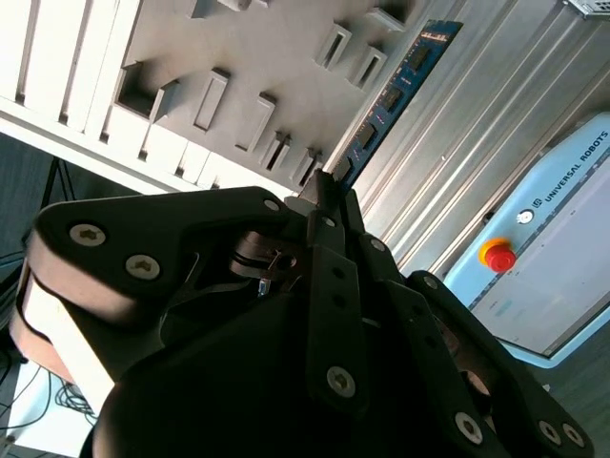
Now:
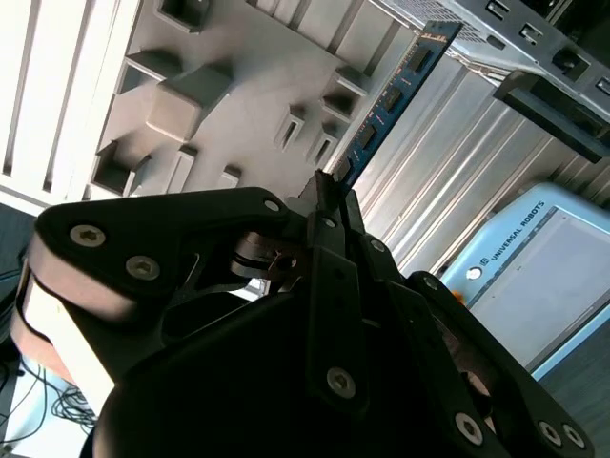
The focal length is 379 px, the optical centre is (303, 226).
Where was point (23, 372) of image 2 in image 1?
[26, 360]
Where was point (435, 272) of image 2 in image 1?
[478, 221]
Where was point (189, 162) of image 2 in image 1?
[221, 86]
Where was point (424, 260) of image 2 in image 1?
[468, 206]
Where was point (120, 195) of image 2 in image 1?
[146, 118]
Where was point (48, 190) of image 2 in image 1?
[64, 123]
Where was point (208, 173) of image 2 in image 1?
[241, 100]
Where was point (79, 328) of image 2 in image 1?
on the gripper
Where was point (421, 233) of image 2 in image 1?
[466, 175]
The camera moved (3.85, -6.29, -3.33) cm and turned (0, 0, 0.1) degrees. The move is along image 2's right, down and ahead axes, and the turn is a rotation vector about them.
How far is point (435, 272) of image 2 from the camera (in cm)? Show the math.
Same point in image 1: (478, 221)
Lens distortion: small
With the camera's turn undone = (478, 221) rotated by (0, 0, -0.1) degrees = (478, 221)
Disparity in y = 221 - 272 = -51 px
Pixels from centre = 221 - 226 = -5 px
Depth = (focal length · move down - pixels from centre · move ahead) / disparity = (379 · (-6.29) - (-5) · (-3.33)) / (-51) = (-2383.91 - 16.65) / (-51) = -2400.56 / (-51) = 47.1 cm
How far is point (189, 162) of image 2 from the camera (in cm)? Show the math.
Same point in image 1: (221, 86)
Lens distortion: small
With the camera's turn undone = (221, 86) rotated by (0, 0, -0.1) degrees = (221, 86)
Disparity in y = 86 - 162 = -76 px
Pixels from centre = 86 - 226 = -140 px
Depth = (focal length · move down - pixels from centre · move ahead) / disparity = (379 · (-6.29) - (-140) · (-3.33)) / (-76) = (-2383.91 - 466.2) / (-76) = -2850.11 / (-76) = 37.5 cm
